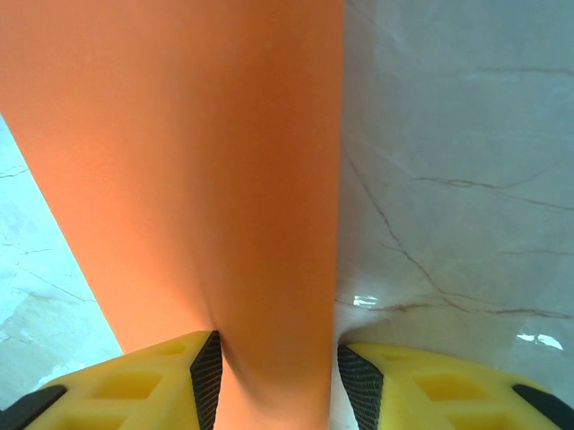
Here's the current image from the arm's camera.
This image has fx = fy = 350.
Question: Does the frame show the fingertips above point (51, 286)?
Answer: No.

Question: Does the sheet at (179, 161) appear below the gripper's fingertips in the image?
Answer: No.

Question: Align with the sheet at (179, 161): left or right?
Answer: I'm going with left.

